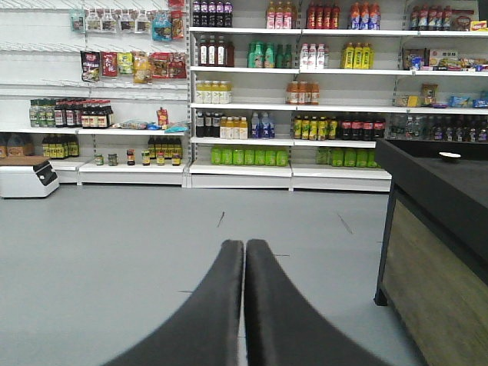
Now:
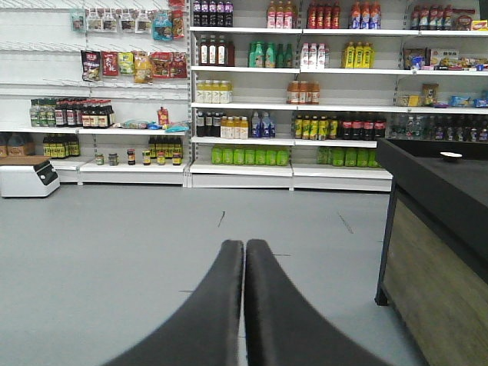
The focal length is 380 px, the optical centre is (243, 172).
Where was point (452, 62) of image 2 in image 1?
[451, 63]
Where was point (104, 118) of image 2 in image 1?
[104, 118]
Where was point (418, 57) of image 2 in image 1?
[417, 57]
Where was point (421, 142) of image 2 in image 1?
[420, 142]
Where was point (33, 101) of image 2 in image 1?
[32, 101]
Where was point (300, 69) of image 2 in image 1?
[299, 70]
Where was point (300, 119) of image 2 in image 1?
[299, 119]
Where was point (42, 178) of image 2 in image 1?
[41, 178]
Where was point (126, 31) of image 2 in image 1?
[125, 31]
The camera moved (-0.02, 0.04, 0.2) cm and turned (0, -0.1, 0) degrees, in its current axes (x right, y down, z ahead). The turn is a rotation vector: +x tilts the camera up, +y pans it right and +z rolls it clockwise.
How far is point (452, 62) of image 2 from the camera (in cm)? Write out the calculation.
Same point in image 1: (451, 63)
Lens distortion: small
With the camera's turn undone = (451, 63) rotated by (0, 0.1, 0) degrees = (452, 63)
Disparity in y = 63 − 62 = 1 px, too small to triangulate
Depth ≈ 311.8 cm
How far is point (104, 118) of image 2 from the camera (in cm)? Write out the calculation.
Same point in image 1: (104, 118)
Lens distortion: small
With the camera's turn undone = (104, 118) rotated by (0, 0.1, 0) degrees = (105, 118)
Disparity in x = 105 − 104 = 1 px, too small to triangulate
Depth ≈ 319.8 cm
